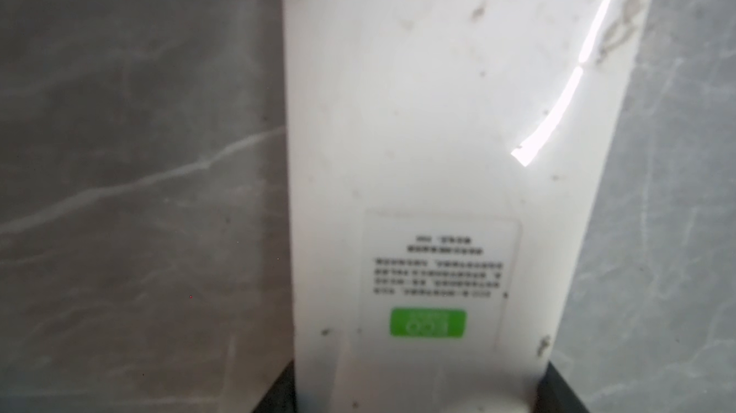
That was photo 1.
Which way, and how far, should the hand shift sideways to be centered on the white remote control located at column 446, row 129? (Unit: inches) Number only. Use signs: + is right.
0.2

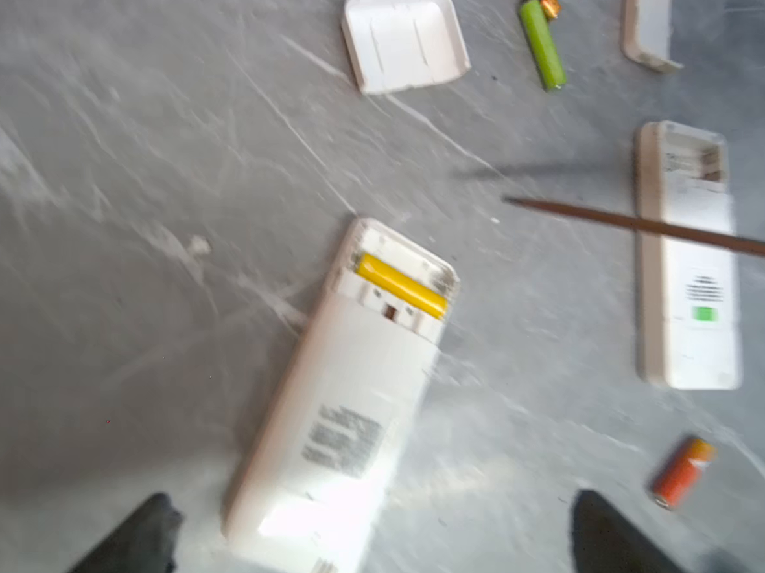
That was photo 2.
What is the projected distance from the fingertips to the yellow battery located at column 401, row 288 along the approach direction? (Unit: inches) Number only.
3.8

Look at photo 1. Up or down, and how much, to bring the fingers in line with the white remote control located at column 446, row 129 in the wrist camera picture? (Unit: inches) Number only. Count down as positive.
-2.6

